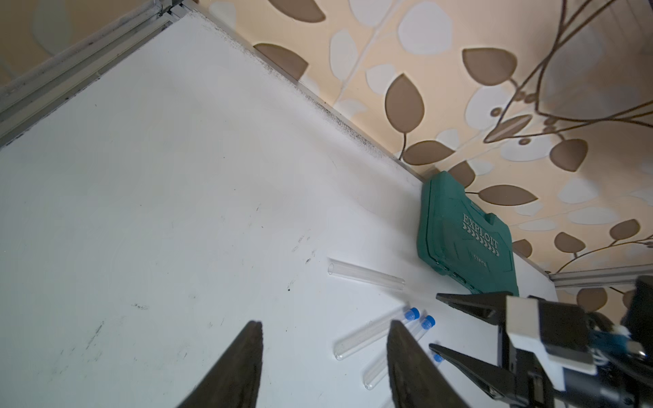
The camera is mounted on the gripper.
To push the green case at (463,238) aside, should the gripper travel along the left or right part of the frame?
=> Right.
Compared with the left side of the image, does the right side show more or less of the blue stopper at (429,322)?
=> More.
